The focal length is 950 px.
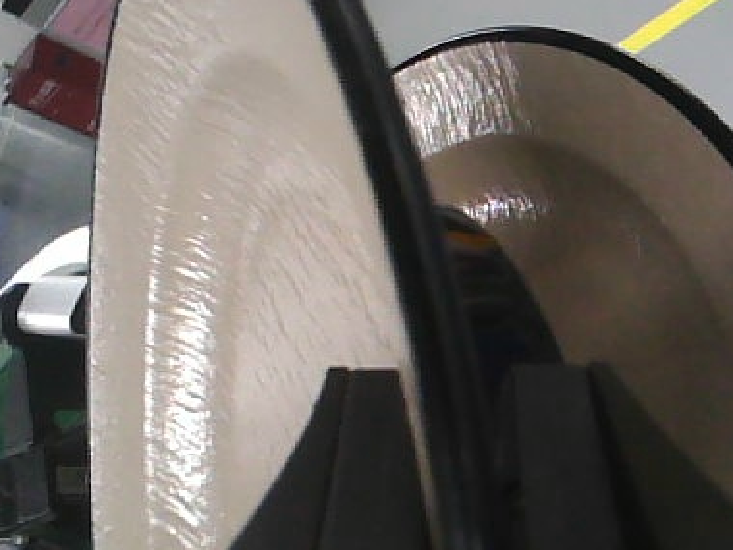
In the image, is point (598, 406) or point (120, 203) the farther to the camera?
point (120, 203)

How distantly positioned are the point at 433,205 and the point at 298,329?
111 millimetres

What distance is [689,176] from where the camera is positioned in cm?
21.5

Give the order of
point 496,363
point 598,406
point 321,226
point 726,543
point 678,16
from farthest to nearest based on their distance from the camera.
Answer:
point 678,16 > point 321,226 > point 496,363 > point 598,406 > point 726,543

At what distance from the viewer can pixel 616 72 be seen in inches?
8.69

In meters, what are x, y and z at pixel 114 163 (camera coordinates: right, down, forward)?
(-0.064, -0.029, 0.250)

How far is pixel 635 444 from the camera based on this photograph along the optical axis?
0.312 feet

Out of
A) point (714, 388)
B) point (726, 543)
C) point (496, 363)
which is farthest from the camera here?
point (714, 388)

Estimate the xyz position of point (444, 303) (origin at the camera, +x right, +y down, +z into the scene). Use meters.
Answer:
(0.008, 0.003, 0.095)

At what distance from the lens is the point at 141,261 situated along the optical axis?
0.833 feet

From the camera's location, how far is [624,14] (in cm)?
186.8

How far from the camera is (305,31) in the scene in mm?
160

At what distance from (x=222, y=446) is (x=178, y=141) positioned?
0.238 ft

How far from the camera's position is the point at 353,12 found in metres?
0.104

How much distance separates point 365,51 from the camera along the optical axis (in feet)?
0.330

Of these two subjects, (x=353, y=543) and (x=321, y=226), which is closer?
(x=353, y=543)

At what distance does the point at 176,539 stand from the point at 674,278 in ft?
0.443

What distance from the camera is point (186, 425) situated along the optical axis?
9.71 inches

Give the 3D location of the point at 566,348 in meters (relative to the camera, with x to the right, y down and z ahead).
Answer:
(0.052, 0.019, 0.247)

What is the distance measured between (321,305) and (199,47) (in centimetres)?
6.0

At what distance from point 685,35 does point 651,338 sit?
163.5 cm

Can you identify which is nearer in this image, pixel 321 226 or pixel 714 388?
pixel 321 226

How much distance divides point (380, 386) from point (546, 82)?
0.148 metres
